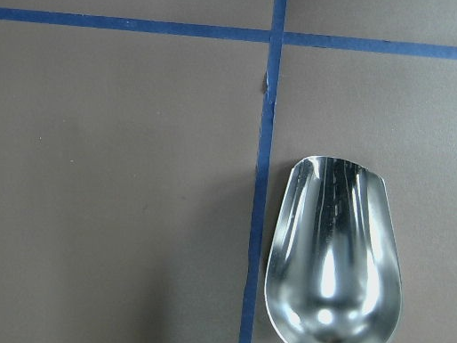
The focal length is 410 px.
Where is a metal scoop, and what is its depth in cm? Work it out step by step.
Location: (332, 265)
Edges: (268, 257), (396, 257)
Size in pixels = 396 − 268 = 128 px
Real size ≈ 9.6 cm
Depth = focal length × real size ÷ size in pixels = 410 × 9.6 ÷ 128 = 30.8 cm
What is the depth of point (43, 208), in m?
0.344
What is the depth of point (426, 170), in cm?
33.0
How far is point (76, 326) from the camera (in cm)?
34.4
